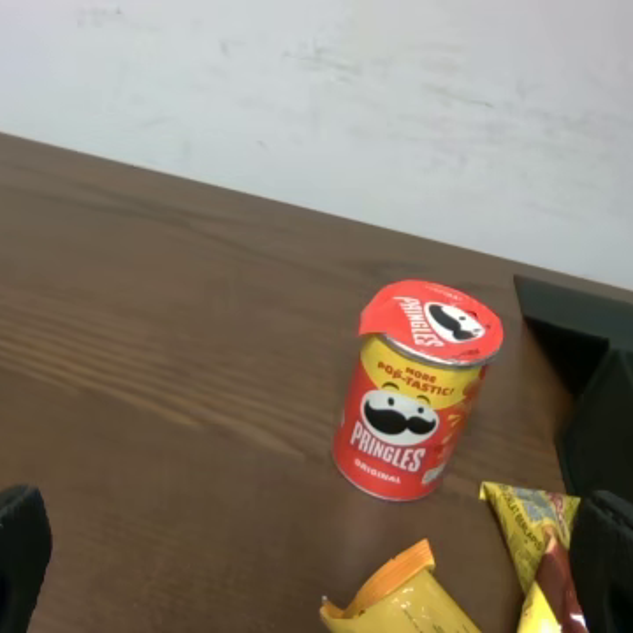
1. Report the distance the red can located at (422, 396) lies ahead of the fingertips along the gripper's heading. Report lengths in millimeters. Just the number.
155
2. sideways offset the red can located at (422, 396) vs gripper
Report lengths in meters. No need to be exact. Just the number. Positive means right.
0.06
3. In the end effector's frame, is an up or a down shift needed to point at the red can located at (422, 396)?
down
